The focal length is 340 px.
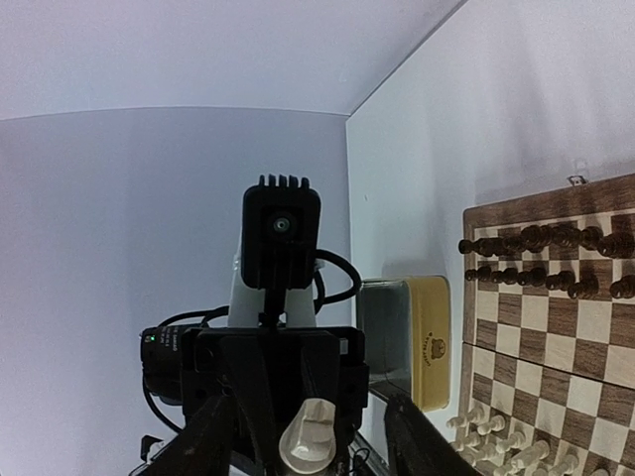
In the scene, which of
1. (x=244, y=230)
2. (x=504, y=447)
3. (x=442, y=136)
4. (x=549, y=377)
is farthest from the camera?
(x=442, y=136)

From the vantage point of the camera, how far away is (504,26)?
0.275 m

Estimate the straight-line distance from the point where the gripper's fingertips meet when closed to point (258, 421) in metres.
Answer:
0.022

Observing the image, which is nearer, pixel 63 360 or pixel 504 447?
pixel 504 447

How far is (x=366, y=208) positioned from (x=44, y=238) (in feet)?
2.300

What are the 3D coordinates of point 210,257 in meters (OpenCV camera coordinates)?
(-0.206, 0.039, 0.687)

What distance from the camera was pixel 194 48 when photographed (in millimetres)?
475

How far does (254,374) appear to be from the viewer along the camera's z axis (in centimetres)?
13.0

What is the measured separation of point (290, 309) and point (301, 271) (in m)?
0.036

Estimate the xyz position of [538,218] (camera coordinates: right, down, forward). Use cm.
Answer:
(19.0, -1.6, 24.2)

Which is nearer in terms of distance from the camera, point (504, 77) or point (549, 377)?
point (549, 377)

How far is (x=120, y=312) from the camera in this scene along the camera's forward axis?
630 millimetres

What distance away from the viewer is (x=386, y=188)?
579 millimetres

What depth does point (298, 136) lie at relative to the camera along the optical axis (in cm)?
75.1

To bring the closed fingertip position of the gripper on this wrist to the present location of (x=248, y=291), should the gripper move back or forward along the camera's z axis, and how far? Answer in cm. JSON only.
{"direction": "forward", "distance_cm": 8.5}

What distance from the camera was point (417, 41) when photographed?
1.516ft

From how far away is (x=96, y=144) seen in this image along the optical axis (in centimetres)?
63.7

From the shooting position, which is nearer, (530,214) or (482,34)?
(530,214)

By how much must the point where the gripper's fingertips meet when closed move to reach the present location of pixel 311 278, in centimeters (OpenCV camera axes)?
(0.1, -3.3, 7.4)

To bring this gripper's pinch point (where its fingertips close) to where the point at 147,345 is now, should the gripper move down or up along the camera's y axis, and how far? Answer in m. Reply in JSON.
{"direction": "down", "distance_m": 0.028}

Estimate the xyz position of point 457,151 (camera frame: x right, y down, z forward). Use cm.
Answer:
(18.1, -10.7, 38.3)

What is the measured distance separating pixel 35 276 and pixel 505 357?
0.851m

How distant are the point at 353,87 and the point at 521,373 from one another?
0.586 m

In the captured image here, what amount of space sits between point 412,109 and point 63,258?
2.431 feet

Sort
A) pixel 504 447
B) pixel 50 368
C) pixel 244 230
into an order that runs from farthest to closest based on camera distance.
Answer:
pixel 50 368, pixel 504 447, pixel 244 230

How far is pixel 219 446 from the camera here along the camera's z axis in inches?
3.31

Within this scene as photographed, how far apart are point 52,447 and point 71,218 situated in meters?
0.562
